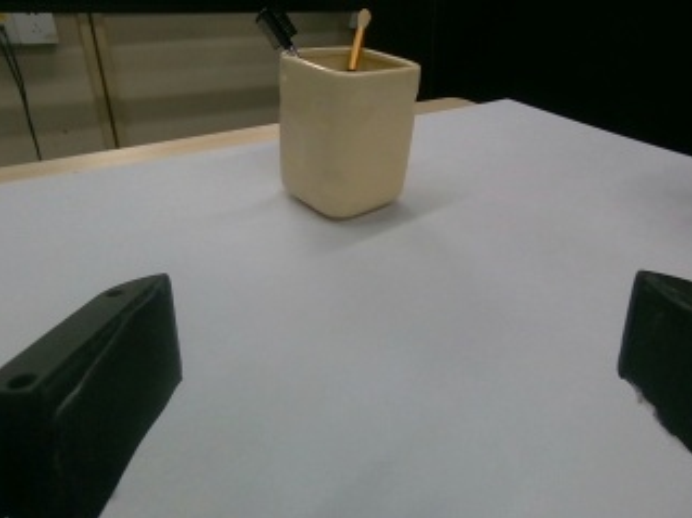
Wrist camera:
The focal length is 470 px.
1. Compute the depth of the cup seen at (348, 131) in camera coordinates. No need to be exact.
The cup seen at (348, 131) sits about 32 cm away.
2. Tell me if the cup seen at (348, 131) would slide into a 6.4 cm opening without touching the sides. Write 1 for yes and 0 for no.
0
